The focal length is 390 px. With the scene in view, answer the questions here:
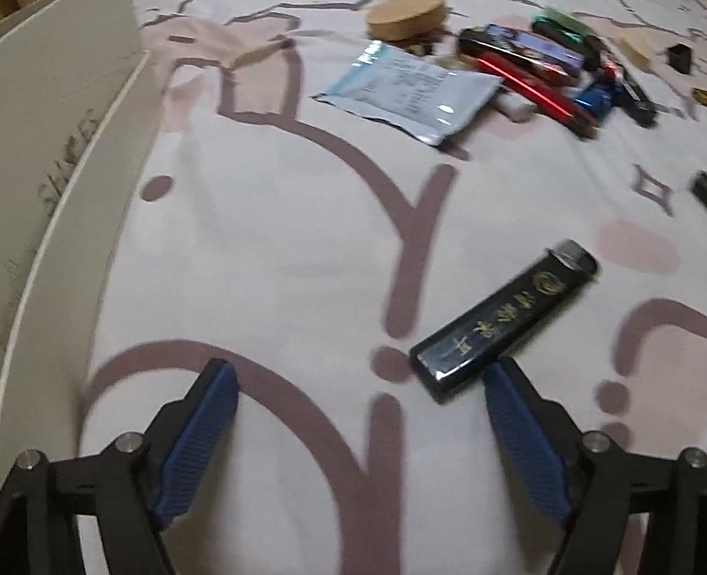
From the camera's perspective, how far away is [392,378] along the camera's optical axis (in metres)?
0.122

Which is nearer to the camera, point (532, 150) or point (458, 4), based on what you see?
point (532, 150)

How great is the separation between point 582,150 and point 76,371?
25.6cm

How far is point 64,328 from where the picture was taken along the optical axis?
11.2 cm

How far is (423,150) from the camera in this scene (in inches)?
7.01

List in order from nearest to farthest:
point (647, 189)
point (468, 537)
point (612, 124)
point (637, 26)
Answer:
point (468, 537) < point (647, 189) < point (612, 124) < point (637, 26)

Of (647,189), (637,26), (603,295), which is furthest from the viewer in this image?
(637,26)

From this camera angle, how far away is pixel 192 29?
0.290 m

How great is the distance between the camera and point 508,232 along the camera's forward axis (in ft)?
0.482

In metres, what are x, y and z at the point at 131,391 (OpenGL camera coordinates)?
(-0.083, -0.040, -0.124)

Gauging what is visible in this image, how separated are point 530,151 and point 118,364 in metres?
0.212

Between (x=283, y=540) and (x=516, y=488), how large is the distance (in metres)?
0.071

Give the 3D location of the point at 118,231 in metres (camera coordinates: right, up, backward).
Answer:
(-0.116, 0.026, -0.162)

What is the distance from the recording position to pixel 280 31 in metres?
0.287

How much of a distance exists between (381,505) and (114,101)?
21.5 centimetres

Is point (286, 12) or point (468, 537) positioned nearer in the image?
point (468, 537)

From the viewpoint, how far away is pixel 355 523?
0.098 m

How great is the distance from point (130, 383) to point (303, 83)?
0.204 m

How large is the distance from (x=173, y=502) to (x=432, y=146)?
178 millimetres

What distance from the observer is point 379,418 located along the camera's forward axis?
115 mm

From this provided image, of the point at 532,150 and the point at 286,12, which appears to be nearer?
the point at 532,150

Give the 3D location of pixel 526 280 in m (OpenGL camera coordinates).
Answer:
(0.061, 0.002, -0.126)

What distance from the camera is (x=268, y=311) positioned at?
139 millimetres
